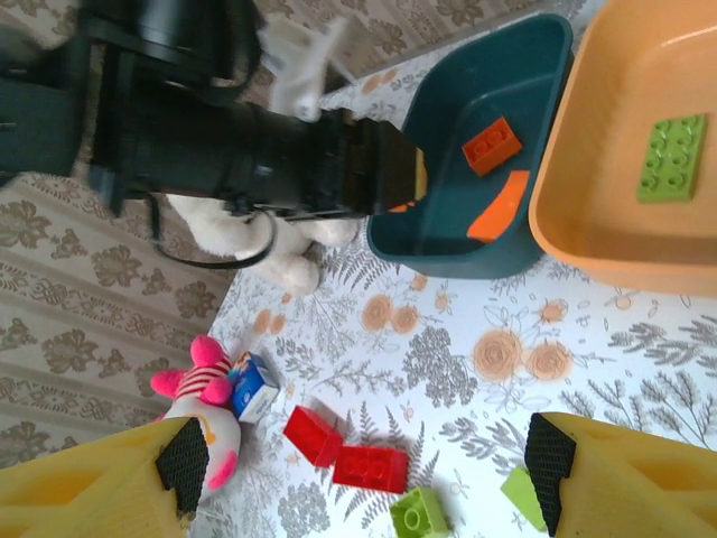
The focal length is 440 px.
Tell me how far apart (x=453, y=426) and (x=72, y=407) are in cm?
59.9

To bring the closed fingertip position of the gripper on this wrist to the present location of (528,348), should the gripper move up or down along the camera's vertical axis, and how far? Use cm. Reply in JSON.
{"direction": "down", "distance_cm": 2.4}

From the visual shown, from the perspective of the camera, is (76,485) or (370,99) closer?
(76,485)

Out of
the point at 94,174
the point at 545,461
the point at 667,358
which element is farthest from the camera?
the point at 667,358

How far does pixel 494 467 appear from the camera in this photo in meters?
0.308

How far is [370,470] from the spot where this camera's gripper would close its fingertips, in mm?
291

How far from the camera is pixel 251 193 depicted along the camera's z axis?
24.5cm

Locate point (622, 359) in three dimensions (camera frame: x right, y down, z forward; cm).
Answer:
(16.9, 5.9, 28.2)

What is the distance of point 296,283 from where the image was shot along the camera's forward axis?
0.539m

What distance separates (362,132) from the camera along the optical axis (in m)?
0.268

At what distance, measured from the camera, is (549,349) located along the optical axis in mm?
318

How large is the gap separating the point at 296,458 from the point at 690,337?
0.359 m

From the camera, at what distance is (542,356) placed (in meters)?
0.318

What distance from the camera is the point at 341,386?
44.8cm

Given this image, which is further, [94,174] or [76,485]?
[94,174]

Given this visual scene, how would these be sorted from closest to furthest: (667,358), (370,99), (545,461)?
1. (545,461)
2. (667,358)
3. (370,99)

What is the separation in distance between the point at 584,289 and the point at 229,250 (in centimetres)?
35.7

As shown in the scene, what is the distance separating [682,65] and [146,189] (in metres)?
0.395

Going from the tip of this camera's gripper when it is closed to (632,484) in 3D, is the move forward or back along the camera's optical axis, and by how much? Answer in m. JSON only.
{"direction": "back", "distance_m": 0.032}

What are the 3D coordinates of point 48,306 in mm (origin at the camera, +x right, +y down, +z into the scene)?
(-450, 54, 621)

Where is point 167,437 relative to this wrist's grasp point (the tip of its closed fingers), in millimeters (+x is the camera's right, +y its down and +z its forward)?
(-36, -5, -15)

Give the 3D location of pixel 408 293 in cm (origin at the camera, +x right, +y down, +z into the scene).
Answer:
(4.7, 2.4, 44.0)

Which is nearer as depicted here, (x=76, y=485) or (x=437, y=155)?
(x=76, y=485)

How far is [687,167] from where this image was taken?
292 mm

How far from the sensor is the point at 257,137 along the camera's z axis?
234 mm

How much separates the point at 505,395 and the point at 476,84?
0.325m

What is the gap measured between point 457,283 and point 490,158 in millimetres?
123
